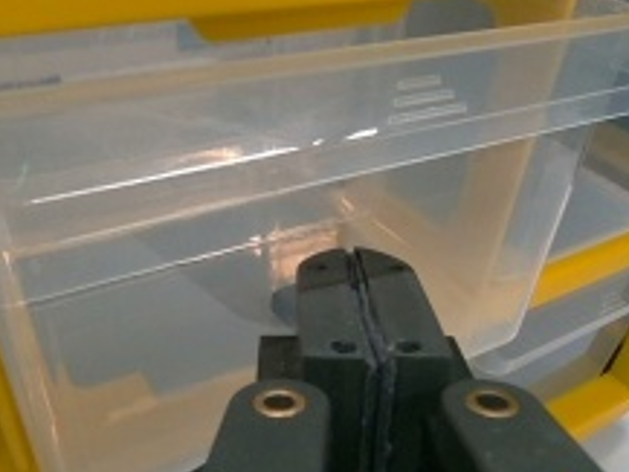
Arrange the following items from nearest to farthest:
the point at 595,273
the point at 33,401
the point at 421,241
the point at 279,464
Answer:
the point at 279,464
the point at 33,401
the point at 421,241
the point at 595,273

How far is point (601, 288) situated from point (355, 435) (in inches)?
6.18

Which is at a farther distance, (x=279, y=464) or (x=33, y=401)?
(x=33, y=401)

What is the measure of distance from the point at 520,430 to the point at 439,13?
0.265 ft

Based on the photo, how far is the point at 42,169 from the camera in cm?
7.0

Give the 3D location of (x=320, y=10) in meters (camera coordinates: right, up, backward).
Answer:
(0.001, 0.036, -0.101)

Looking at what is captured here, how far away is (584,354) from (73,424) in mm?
227

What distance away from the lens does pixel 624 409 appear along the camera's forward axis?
28.5cm

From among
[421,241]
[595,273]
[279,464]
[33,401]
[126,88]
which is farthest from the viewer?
[595,273]

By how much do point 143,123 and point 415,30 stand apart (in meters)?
0.063

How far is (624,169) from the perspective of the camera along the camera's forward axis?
0.195 metres

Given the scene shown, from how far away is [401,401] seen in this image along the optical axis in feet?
0.264

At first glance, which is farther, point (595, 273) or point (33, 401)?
point (595, 273)

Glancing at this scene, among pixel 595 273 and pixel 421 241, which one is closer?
pixel 421 241

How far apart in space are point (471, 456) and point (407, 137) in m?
0.046

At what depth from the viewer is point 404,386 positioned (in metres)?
0.081

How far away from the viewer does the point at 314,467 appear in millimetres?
61

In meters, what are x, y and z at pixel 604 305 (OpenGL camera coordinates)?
(0.096, -0.023, -0.213)

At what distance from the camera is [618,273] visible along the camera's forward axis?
0.699ft

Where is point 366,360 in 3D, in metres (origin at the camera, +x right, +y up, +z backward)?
(0.007, -0.016, -0.081)

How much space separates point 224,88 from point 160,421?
62 millimetres

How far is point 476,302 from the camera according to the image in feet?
0.556

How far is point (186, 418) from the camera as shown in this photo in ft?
0.398
